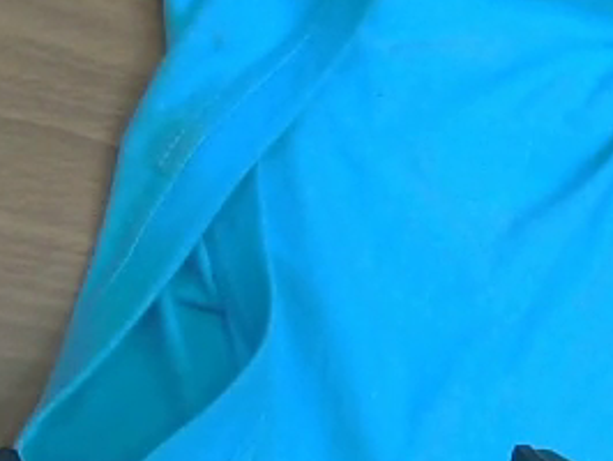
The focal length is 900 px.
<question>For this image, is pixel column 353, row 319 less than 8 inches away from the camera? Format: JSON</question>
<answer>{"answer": false}</answer>
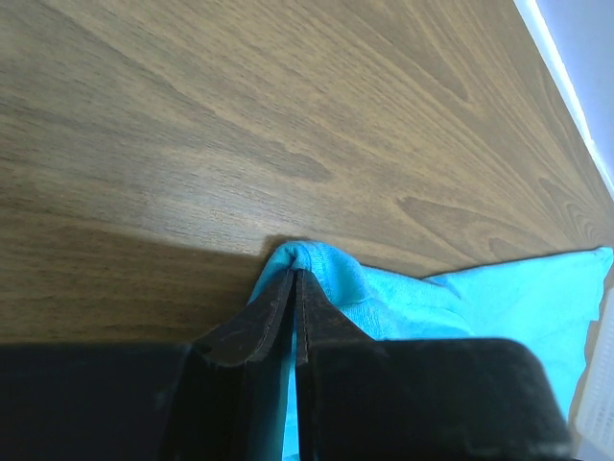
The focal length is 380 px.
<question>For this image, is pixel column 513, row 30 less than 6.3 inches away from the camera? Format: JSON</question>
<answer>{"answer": false}</answer>
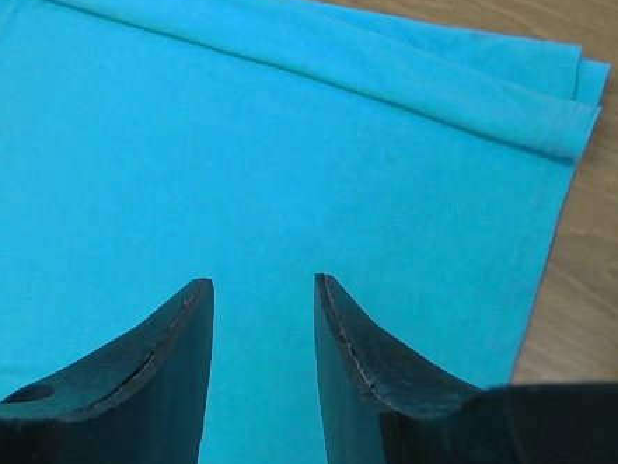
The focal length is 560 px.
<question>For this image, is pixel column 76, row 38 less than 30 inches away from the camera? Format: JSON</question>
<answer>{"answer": true}</answer>
